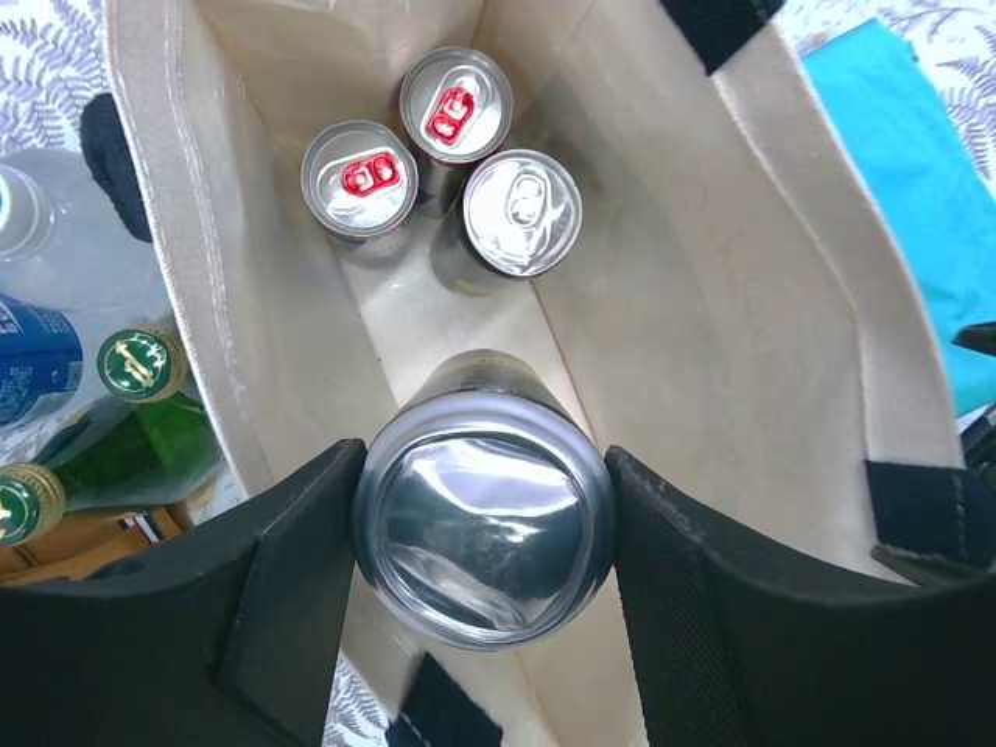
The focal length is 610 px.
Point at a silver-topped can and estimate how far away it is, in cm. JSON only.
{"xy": [455, 101], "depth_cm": 27.4}
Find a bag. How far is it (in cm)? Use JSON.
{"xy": [727, 327], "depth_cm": 26.8}
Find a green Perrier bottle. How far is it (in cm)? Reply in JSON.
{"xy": [136, 452], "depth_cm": 27.9}
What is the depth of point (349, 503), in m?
0.123
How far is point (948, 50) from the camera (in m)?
0.452
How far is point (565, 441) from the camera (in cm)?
12.2
